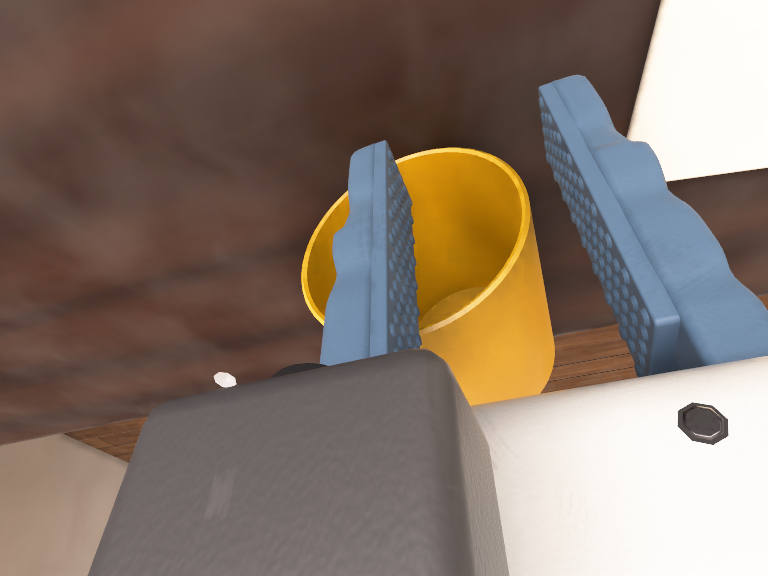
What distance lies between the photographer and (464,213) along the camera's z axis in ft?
0.530

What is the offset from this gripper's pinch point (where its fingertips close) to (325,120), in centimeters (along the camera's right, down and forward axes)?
(-2.3, -1.7, 0.8)

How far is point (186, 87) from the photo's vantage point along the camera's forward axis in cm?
13.2

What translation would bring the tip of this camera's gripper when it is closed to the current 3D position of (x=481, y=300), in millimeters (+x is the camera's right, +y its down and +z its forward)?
(18, 38, -27)

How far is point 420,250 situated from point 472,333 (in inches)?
2.80

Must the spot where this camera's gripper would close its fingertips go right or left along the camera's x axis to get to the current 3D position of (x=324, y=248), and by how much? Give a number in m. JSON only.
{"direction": "left", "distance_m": 0.025}

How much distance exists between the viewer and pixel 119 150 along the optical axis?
0.485 feet

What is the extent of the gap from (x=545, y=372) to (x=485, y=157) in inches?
3.12

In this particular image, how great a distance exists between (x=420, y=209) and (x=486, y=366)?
0.211 feet

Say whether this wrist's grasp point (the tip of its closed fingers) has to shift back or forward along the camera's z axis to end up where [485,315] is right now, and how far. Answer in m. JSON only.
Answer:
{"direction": "back", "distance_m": 0.022}

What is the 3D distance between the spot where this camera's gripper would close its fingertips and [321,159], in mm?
33

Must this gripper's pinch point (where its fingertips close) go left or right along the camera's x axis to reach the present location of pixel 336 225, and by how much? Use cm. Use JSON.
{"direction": "left", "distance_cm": 2.1}

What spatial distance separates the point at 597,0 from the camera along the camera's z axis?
4.52 inches

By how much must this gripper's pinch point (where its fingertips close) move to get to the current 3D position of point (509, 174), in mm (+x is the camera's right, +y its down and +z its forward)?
(30, 4, -8)

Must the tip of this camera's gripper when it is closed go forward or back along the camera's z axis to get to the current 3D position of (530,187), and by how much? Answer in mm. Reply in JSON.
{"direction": "forward", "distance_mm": 27}

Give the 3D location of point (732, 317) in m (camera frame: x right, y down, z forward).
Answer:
(0.047, 0.004, 0.060)

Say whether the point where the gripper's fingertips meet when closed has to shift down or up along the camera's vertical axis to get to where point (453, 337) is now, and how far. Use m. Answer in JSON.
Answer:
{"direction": "down", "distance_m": 0.047}

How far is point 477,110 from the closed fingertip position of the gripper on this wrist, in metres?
0.031

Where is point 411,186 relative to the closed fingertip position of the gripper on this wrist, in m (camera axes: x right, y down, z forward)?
(0.004, 0.000, 0.024)

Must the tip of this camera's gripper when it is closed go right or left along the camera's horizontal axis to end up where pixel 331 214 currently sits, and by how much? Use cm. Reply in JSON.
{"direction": "left", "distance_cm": 2.3}
